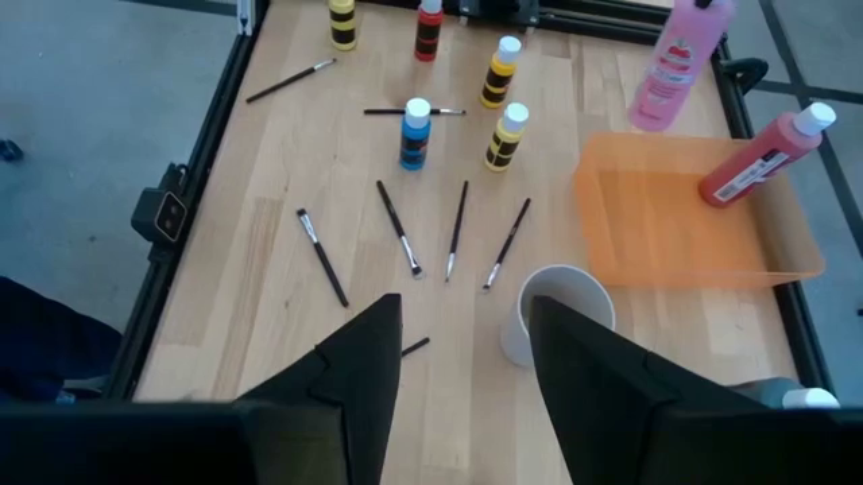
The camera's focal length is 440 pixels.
Seen from the camera, does reaching the pink bottle near column 699, row 19 from its left put the hand between the cup and the pink bottle near column 699, row 19? yes
If you widened the canvas to add room next to the pink bottle near column 699, row 19 on the side away from the cup, which edge would you extend, left or right? right
